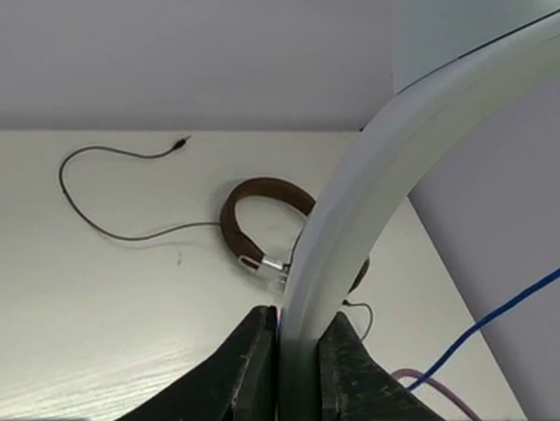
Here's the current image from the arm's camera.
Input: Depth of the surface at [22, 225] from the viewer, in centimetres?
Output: Maybe 64.2cm.
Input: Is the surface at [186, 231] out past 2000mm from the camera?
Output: no
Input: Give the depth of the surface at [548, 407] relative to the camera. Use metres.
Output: Its depth is about 0.853m.
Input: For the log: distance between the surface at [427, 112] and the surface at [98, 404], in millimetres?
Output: Approximately 544mm.
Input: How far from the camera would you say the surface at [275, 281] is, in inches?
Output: Looks like 30.1in.
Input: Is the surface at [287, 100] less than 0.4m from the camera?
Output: no
